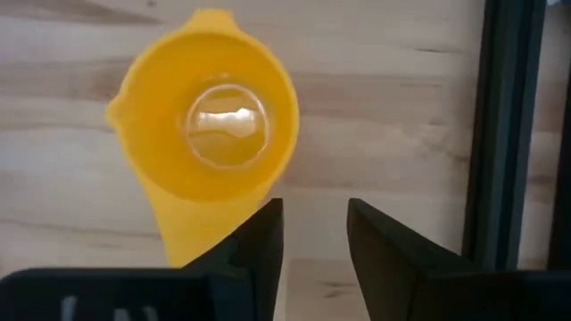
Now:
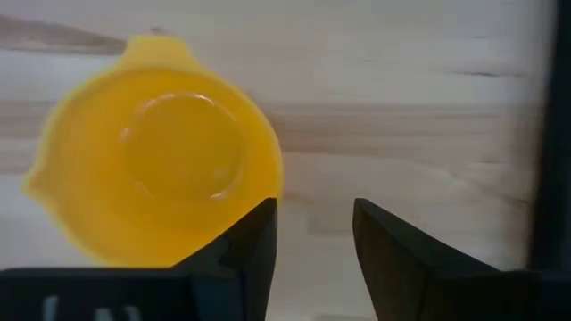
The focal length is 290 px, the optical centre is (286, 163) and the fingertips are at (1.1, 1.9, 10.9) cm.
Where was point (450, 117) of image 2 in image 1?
[404, 86]
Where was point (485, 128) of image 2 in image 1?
[433, 96]
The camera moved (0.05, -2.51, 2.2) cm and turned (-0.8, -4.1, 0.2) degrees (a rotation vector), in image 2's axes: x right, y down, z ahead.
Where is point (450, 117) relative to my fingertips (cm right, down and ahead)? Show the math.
Same point in image 1: (404, 86)
Lens distortion: small
Without the rotation = (404, 86) rotated by (0.8, 4.1, -0.2) degrees = (429, 79)
Shift in y = 79 - 117 = -38 px
Pixels from centre = 79 - 163 = -84 px
Depth = (focal length * move down - pixels from centre * move ahead) / shift = (290 * (-2.51) - (-84) * 2.2) / (-38) = (-727.9 - (-184.8)) / (-38) = -543.1 / (-38) = 14.3 cm
Right of the camera = (x - centre x) * depth / focal length = (450 - 286) * 14.3 / 290 = 8.1 cm
Down from the camera = (y - centre y) * depth / focal length = (117 - 163) * 14.3 / 290 = -2.3 cm
Offset = (right, down, depth) - fingertips = (8.1, -2.3, 14.3) - (1.1, 1.9, 10.9) = (7.0, -4.2, 3.4) cm
If I closed now, would that point be between the fingertips? no
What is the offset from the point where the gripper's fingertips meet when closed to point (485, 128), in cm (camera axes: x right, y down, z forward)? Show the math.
Same point in image 1: (433, 96)
Lens distortion: small
Without the rotation = (433, 96) rotated by (0.8, 4.1, -0.2) degrees = (460, 88)
Shift in y = 88 - 128 = -40 px
Pixels from centre = 88 - 163 = -75 px
Depth = (focal length * move down - pixels from centre * move ahead) / shift = (290 * (-2.51) - (-75) * 2.2) / (-40) = (-727.9 - (-165)) / (-40) = -562.9 / (-40) = 14.1 cm
Right of the camera = (x - centre x) * depth / focal length = (485 - 286) * 14.1 / 290 = 9.7 cm
Down from the camera = (y - centre y) * depth / focal length = (128 - 163) * 14.1 / 290 = -1.7 cm
Offset = (right, down, depth) - fingertips = (9.7, -1.7, 14.1) - (1.1, 1.9, 10.9) = (8.6, -3.6, 3.2) cm
If I closed now, would that point be between the fingertips? no
